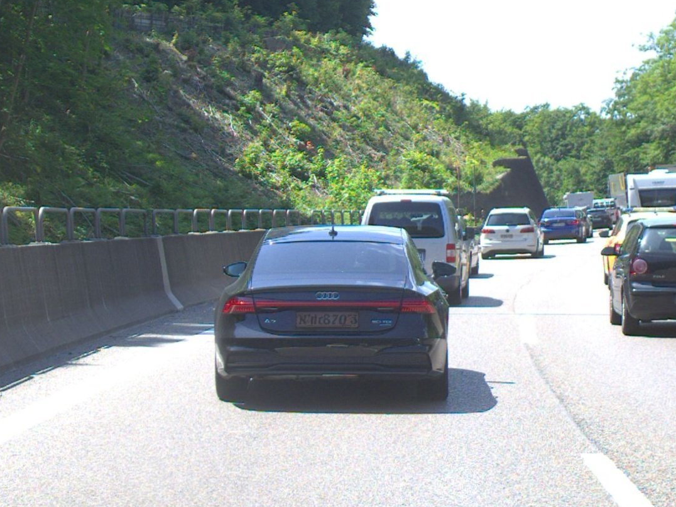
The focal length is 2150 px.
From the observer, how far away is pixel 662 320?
85.7 feet

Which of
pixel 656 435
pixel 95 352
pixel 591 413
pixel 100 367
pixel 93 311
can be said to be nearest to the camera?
pixel 656 435

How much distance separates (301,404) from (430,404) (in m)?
1.01

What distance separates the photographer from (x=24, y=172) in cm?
7740

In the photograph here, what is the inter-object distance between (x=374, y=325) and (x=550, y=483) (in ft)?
14.0

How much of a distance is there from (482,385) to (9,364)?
13.9 feet

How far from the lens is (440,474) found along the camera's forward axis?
40.6 ft

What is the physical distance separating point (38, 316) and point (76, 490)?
33.7ft

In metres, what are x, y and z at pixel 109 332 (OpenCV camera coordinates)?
(-2.64, 0.90, 24.76)

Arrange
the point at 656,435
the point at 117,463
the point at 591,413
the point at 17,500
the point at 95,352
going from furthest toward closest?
1. the point at 95,352
2. the point at 591,413
3. the point at 656,435
4. the point at 117,463
5. the point at 17,500

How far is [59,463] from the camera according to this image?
12.9 metres

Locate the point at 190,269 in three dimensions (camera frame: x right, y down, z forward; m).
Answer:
(-2.28, 0.24, 33.17)

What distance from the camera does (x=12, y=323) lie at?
66.8ft

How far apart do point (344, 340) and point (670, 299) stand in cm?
1036

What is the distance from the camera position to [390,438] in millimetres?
14554

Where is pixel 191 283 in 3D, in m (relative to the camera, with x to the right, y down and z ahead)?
(-2.23, 0.45, 32.83)

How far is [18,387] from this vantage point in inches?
721

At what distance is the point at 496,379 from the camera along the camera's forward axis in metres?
19.6

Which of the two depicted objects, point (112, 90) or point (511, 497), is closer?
point (511, 497)

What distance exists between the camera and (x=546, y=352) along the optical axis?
2307 cm

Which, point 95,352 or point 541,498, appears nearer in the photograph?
point 541,498

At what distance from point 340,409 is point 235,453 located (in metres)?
3.25

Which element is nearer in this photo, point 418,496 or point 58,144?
point 418,496
